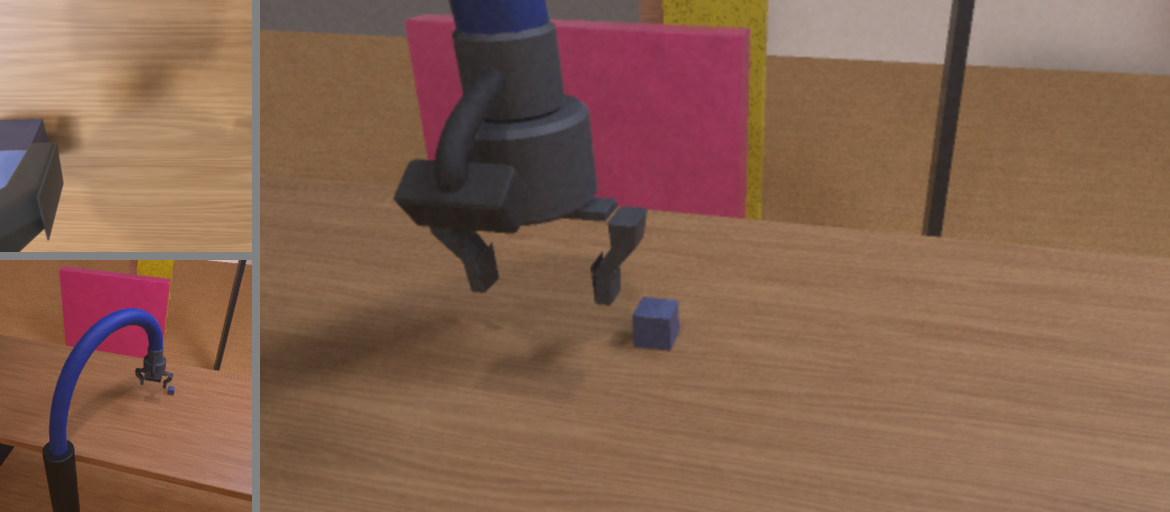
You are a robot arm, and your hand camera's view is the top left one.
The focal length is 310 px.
**Question:** The cube at pixel (6,148) is how far from pixel (37,240) (centimeters)? Tell me briefly.
**Answer:** About 9.9 cm apart.

**Question:** Calculate the distance from pixel (86,173) to pixel (127,126). [centimeters] Tell me briefly.
**Answer:** About 3.8 cm apart.

**Question:** Say which is nearer to the lens: pixel (37,240) or the cube at pixel (6,148). Tell me briefly.
**Answer:** The cube at pixel (6,148) is closer to the camera.

